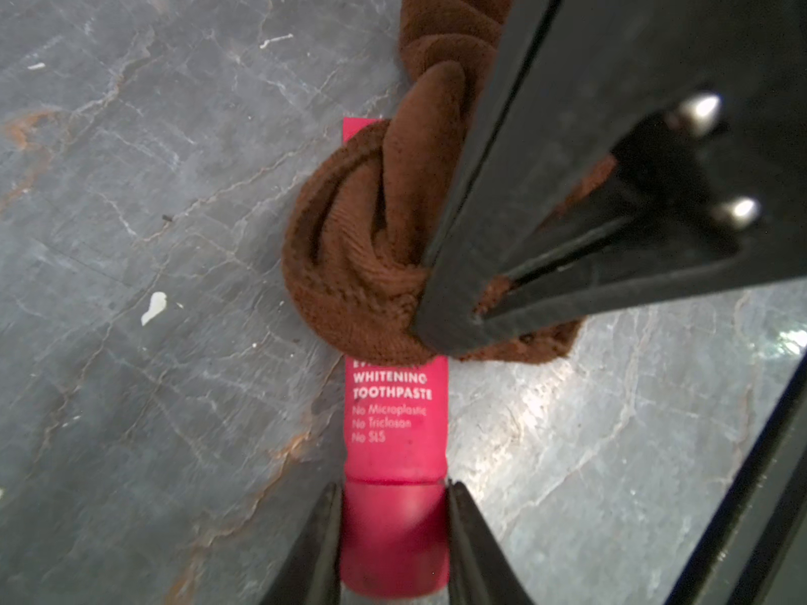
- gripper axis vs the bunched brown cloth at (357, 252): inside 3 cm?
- no
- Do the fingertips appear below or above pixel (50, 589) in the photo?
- In the photo, the fingertips are above pixel (50, 589).
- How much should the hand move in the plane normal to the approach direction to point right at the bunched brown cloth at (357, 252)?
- Aligning the claw with the bunched brown cloth at (357, 252) in the gripper's frame takes 0.9 cm to the left and 6.0 cm up.
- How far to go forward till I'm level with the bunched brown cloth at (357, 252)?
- Estimated 2.0 cm.
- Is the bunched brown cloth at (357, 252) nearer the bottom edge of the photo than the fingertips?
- No.
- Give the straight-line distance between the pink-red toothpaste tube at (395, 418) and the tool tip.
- About 2.5 cm from the pink-red toothpaste tube at (395, 418).
